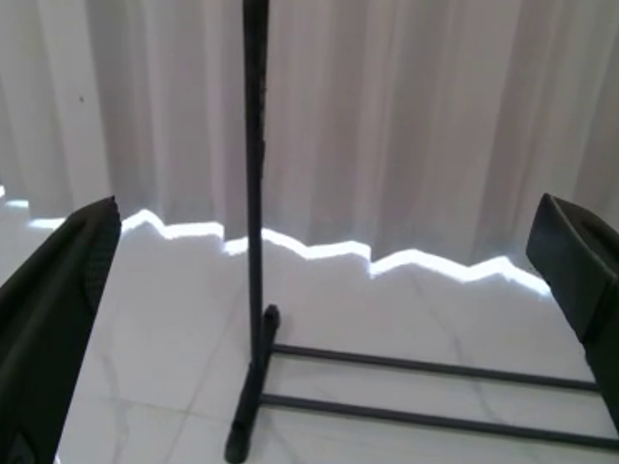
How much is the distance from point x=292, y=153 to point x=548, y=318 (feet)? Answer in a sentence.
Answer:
Point x=292, y=153 and point x=548, y=318 sit about 2.5 ft from each other.
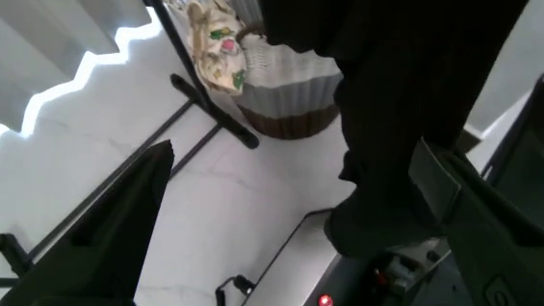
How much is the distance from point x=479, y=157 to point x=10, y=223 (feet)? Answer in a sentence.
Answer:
Point x=479, y=157 and point x=10, y=223 sit about 4.5 ft from each other.
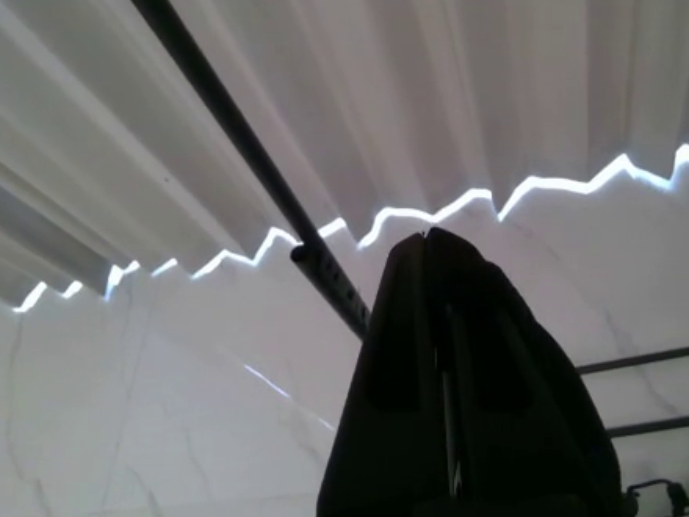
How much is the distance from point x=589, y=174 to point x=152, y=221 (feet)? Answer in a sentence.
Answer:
Point x=589, y=174 and point x=152, y=221 sit about 3.9 ft from each other.
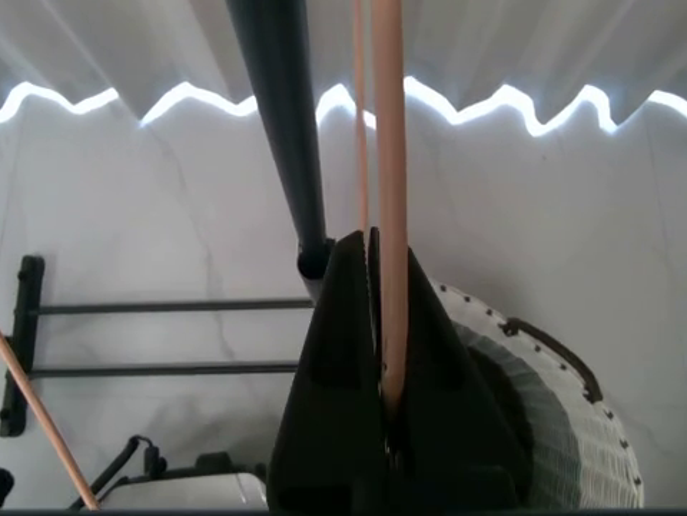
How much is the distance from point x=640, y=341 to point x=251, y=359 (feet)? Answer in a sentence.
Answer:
Point x=640, y=341 and point x=251, y=359 sit about 2.9 ft from each other.
